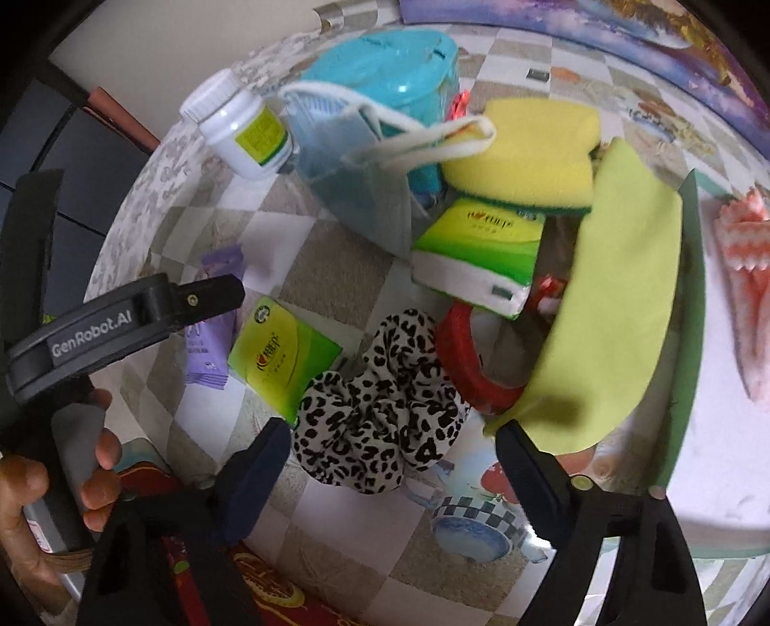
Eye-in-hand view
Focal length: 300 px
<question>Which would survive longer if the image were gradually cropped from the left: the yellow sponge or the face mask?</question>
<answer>the yellow sponge</answer>
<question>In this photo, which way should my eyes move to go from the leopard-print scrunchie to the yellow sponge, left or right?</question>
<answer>right</answer>
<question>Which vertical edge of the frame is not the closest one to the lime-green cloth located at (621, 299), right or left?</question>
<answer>left</answer>
